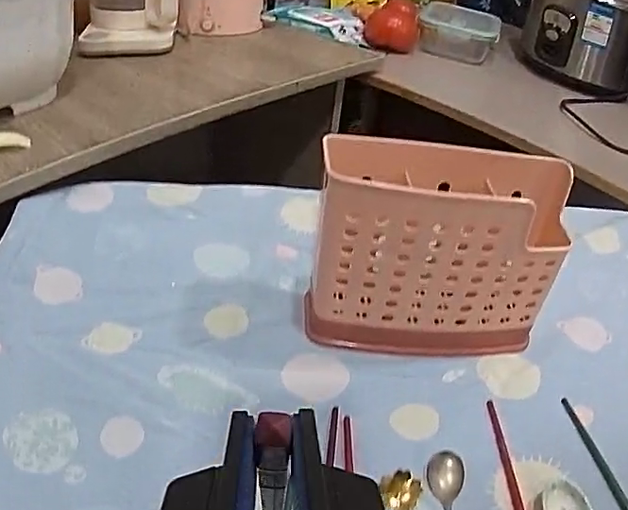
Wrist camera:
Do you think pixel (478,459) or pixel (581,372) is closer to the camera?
Pixel (478,459)
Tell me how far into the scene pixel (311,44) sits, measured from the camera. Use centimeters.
88.0 cm
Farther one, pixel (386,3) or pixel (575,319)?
Pixel (386,3)
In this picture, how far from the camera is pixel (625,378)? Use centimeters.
43.4 cm
